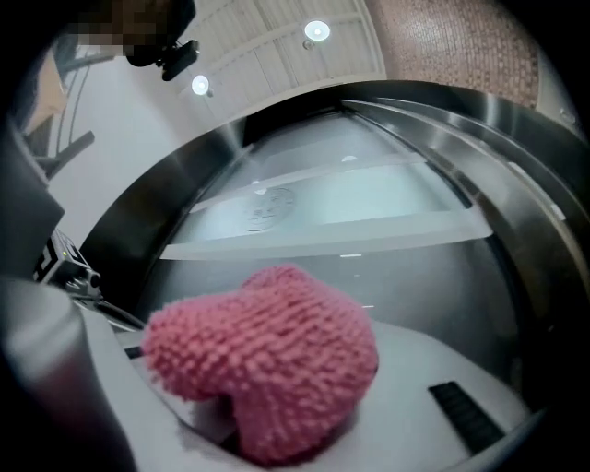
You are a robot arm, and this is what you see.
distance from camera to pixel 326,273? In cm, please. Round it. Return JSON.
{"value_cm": 15}
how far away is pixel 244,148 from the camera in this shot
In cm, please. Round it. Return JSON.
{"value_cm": 85}
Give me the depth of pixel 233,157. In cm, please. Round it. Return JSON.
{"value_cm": 78}
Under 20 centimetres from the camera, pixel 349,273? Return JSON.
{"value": true}
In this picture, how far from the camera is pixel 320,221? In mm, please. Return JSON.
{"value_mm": 200}
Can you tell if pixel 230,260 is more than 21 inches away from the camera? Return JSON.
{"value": false}
